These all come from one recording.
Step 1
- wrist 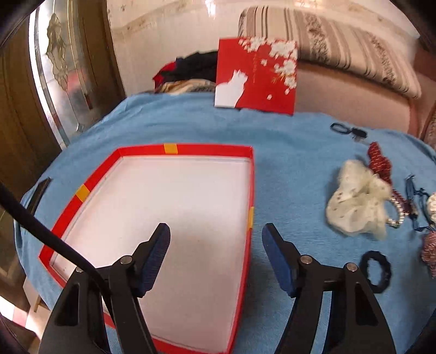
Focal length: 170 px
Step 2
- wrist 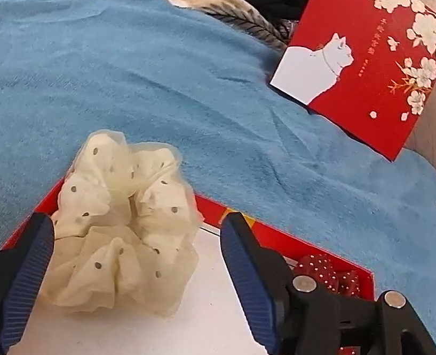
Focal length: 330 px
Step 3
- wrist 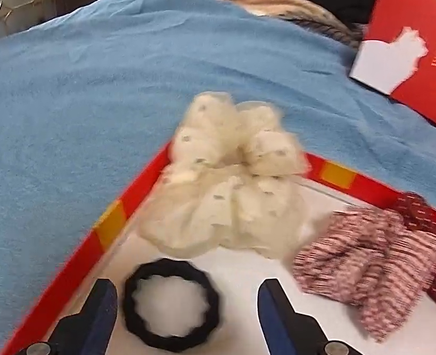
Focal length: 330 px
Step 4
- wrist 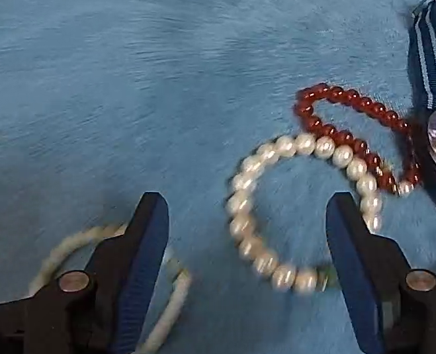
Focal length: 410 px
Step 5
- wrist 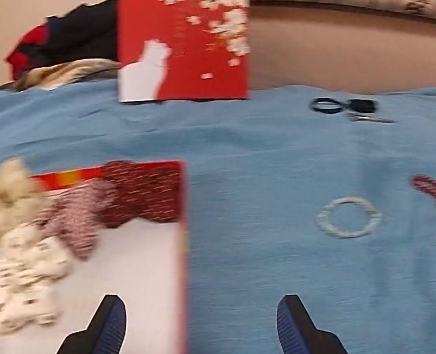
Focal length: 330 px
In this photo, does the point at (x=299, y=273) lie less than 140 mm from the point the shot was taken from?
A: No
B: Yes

A

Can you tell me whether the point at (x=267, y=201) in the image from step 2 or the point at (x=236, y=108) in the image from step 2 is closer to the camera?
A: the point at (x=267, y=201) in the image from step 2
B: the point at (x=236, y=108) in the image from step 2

A

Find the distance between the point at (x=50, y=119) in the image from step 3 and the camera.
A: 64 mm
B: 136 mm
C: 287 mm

C

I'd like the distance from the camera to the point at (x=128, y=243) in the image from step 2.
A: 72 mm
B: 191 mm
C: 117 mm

B

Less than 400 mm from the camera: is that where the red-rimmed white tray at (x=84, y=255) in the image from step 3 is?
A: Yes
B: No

A

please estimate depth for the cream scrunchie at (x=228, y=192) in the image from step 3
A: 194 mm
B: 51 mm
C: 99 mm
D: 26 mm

A

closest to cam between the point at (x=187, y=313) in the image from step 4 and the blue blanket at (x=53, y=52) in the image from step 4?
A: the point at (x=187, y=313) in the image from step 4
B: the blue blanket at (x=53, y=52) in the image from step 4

A

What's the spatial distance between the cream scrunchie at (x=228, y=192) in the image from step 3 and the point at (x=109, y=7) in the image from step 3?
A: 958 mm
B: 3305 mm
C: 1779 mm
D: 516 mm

D

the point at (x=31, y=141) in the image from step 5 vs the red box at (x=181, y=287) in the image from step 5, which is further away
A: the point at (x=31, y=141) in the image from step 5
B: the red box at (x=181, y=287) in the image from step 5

A

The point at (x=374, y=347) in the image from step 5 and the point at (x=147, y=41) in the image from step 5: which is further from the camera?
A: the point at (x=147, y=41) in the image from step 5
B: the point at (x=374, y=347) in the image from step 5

A

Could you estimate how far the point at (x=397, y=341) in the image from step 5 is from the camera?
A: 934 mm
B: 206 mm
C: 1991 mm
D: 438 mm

B

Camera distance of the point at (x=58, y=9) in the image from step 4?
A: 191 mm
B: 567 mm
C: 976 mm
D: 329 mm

A

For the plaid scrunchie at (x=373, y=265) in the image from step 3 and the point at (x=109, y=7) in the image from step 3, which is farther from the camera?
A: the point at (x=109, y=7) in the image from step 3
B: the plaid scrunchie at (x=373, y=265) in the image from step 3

A

